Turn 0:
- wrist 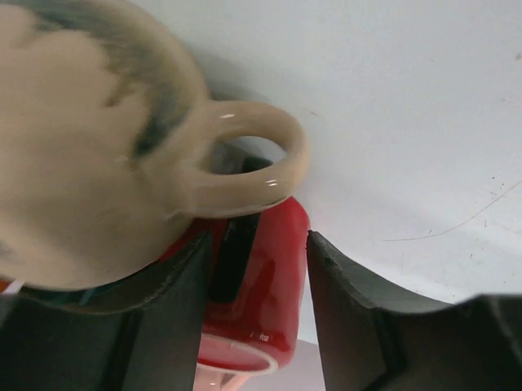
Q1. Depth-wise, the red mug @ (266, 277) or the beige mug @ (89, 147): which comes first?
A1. the beige mug

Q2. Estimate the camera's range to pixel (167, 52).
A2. 4.4 inches

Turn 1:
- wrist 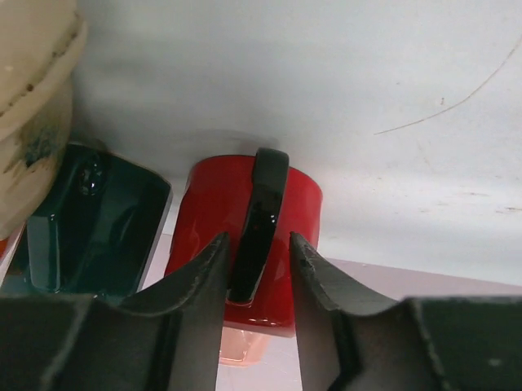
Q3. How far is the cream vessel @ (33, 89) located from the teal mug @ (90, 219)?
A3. 4.7 inches

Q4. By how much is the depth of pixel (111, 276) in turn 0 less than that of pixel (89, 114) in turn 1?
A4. 2.3 inches

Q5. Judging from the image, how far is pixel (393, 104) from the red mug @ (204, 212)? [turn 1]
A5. 3.7 inches

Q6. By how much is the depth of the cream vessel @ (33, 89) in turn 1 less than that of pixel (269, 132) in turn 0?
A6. 1.8 inches

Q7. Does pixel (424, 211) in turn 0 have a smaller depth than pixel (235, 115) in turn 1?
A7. no

